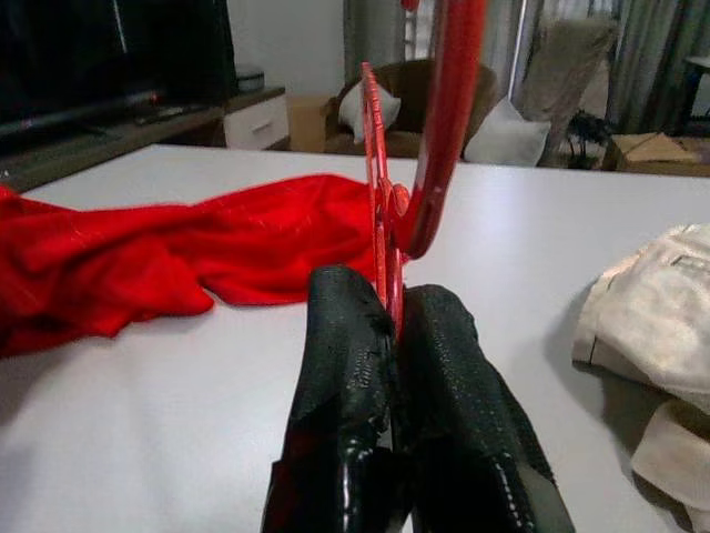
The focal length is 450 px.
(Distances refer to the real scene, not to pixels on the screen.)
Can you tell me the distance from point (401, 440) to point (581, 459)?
0.696ft

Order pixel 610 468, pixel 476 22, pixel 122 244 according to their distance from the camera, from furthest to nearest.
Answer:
pixel 122 244 > pixel 610 468 > pixel 476 22

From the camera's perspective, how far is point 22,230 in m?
0.30

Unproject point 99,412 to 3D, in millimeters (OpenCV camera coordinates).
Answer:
(-158, 90, 275)

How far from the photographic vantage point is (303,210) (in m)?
0.44

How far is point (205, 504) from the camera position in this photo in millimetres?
220

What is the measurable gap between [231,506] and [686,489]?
8.22 inches

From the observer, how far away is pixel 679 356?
0.21 m

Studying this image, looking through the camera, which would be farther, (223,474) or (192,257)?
(192,257)

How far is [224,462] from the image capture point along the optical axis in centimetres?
23.9

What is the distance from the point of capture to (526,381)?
0.28 metres

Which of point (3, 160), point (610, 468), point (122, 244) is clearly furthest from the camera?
point (3, 160)

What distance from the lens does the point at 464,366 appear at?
0.216 ft

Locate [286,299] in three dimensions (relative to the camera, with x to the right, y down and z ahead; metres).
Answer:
(-0.056, 0.027, 0.362)

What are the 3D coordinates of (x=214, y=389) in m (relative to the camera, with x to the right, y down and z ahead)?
(-0.091, 0.079, 0.286)

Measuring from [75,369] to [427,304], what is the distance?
0.32m

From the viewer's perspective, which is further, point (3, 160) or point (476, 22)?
point (3, 160)

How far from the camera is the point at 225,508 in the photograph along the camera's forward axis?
0.713 feet

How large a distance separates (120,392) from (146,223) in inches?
5.40

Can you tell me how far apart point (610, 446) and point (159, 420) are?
0.832 ft

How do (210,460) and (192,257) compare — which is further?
(192,257)

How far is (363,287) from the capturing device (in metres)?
0.09

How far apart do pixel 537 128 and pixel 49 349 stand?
3.889 ft
